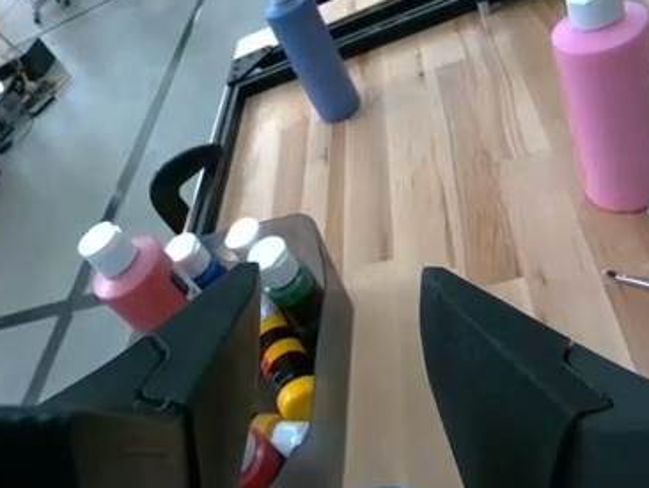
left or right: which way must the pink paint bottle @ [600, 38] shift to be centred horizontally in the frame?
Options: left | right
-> left
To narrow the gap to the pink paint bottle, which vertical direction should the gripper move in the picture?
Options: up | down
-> up
